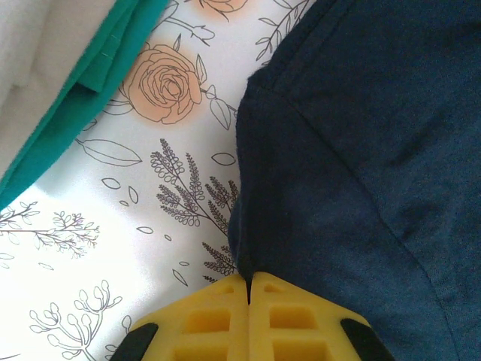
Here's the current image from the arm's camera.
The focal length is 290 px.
In the frame, the orange rose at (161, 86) relative to the navy cloth at (358, 210) is on the left.
Vertical direction of the orange rose from the navy cloth at (358, 210) in the frame: up
